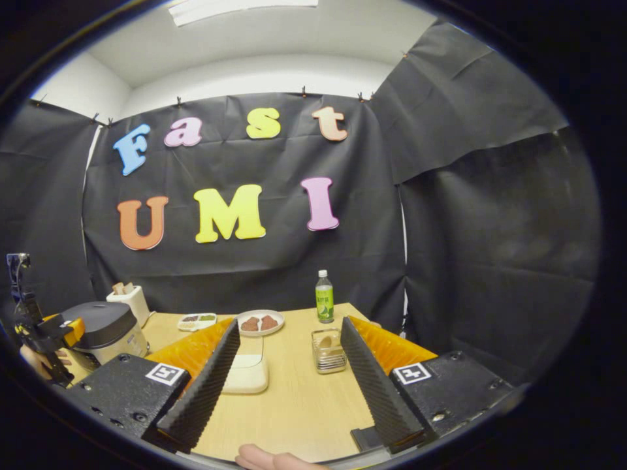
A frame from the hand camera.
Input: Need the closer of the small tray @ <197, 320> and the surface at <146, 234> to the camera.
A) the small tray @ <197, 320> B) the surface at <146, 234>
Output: A
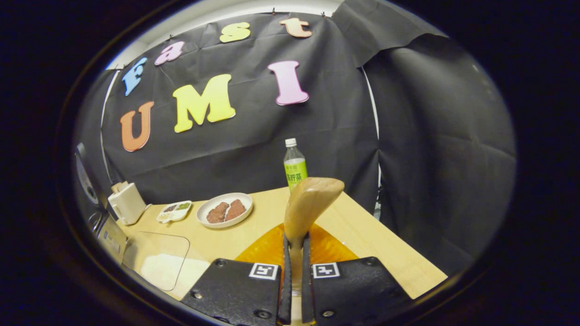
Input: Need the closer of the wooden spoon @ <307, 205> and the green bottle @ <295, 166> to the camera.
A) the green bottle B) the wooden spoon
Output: B
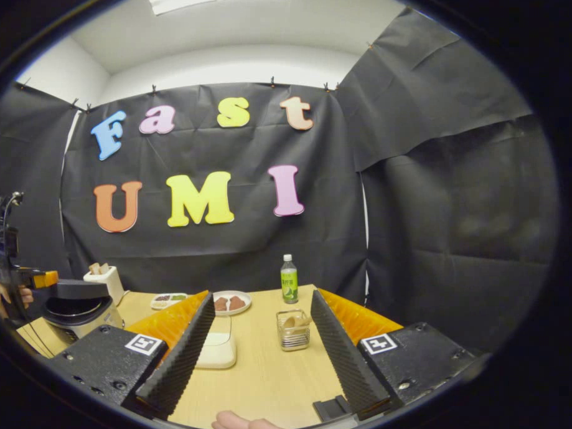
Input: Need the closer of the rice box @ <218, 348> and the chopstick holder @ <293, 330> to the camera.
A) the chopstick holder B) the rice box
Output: B
